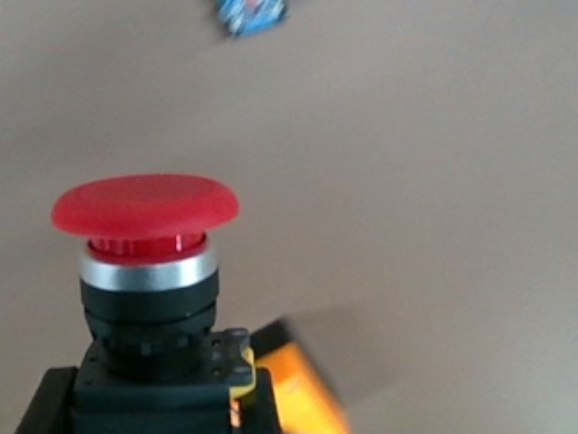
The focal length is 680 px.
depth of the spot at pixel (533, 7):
41.0 centimeters
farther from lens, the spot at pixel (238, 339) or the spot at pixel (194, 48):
the spot at pixel (194, 48)
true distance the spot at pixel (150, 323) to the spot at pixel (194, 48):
28.2 centimeters
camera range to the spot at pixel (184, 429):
13.8 centimeters
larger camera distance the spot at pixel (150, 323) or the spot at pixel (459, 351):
the spot at pixel (459, 351)
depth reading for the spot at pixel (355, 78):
41.5 centimeters
